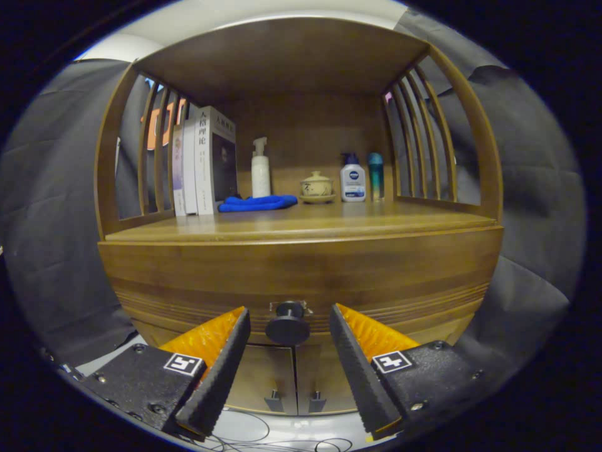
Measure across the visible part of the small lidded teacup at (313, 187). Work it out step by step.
Real size ≈ 7.4 cm
Opposite edges: (300, 187), (332, 187)
Size in pixels = 332 − 300 = 32 px
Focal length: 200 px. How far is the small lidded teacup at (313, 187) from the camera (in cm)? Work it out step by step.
Depth = focal length × real size ÷ size in pixels = 200 × 7.4 ÷ 32 = 46.2 cm
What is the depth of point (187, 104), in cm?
38.3
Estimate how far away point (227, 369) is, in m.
0.07
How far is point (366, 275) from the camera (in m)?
0.17
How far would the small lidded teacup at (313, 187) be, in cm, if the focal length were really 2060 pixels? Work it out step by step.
Depth = focal length × real size ÷ size in pixels = 2060 × 7.4 ÷ 32 = 476.4 cm
